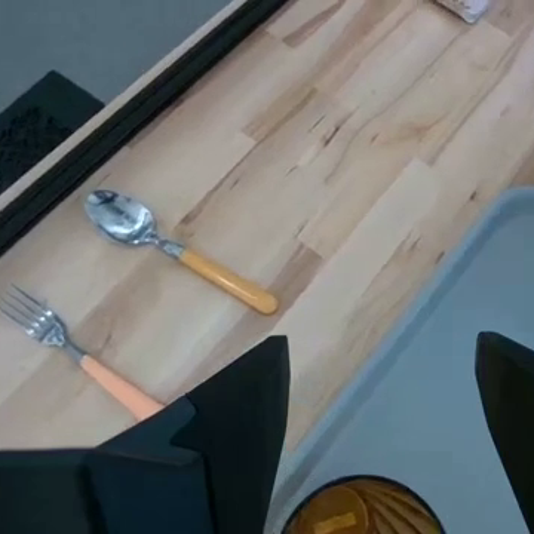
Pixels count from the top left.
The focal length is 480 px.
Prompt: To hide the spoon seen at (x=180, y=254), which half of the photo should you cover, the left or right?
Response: left

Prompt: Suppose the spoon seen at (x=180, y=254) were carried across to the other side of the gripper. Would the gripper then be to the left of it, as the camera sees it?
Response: yes

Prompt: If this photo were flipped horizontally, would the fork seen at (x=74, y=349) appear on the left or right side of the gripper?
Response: right

